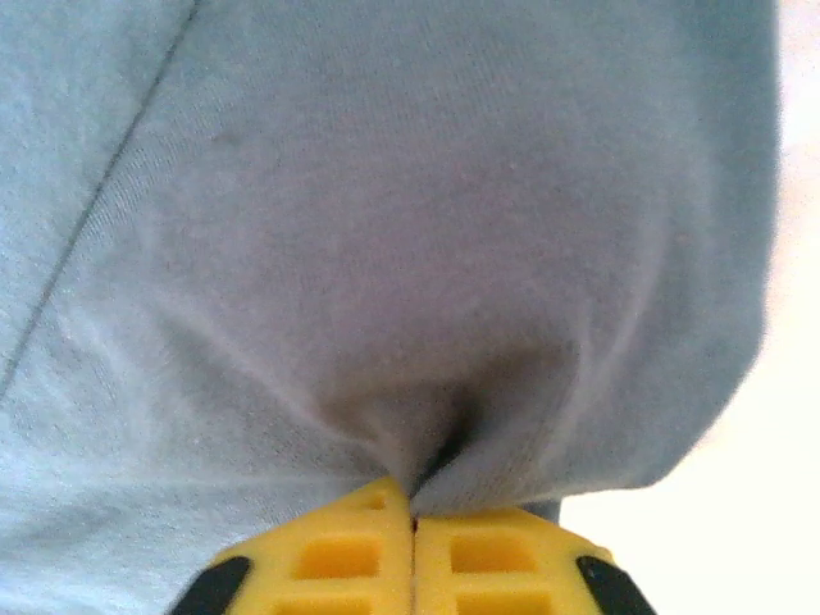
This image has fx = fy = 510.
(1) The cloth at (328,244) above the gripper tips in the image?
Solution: Yes.
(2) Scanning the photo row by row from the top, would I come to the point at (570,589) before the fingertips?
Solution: No.
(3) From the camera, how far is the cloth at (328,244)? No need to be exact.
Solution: 8 cm.
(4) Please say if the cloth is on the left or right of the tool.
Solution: Left.
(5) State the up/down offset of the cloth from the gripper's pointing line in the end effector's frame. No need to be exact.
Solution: Up by 5 cm.
